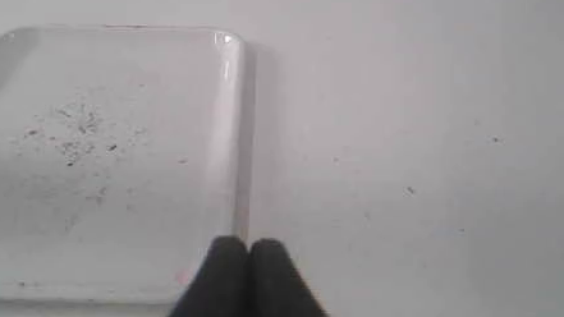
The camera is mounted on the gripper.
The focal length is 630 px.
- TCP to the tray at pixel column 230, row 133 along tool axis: 275 mm
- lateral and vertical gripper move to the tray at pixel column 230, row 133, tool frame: left: 7 mm and down: 79 mm
